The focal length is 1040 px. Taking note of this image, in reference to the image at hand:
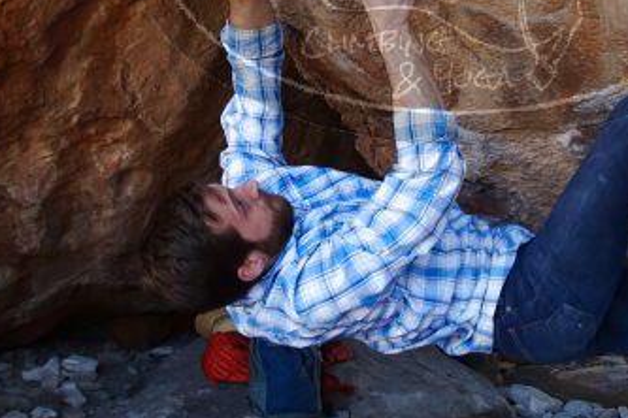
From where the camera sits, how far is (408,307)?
230 cm

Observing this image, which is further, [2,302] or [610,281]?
[2,302]

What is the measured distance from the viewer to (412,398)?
3.32m

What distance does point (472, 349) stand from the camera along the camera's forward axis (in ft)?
7.85

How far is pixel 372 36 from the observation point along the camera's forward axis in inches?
100

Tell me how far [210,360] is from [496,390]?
960mm

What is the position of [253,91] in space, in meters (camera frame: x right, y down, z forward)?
(-0.13, -0.27, 2.39)

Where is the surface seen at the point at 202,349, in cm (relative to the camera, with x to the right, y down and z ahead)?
(-38, 48, 373)

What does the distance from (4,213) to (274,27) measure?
1.40 m

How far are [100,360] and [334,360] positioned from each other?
1.08 meters

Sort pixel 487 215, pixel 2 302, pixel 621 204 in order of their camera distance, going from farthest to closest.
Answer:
pixel 2 302 → pixel 487 215 → pixel 621 204

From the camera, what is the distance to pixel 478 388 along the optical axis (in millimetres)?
3447

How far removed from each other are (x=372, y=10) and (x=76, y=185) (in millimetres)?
1455

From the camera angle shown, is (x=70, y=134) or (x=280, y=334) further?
(x=70, y=134)

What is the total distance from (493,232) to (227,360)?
1.35 metres

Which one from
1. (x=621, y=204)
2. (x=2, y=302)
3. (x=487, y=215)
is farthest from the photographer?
(x=2, y=302)

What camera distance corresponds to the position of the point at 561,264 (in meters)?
2.12

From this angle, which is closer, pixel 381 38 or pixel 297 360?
pixel 381 38

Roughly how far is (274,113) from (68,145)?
1071 mm

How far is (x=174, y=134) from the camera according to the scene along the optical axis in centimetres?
338

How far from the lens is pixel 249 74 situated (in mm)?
2364

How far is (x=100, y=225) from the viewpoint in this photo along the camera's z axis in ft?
11.6

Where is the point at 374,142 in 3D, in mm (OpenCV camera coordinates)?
(176, -194, 3016)
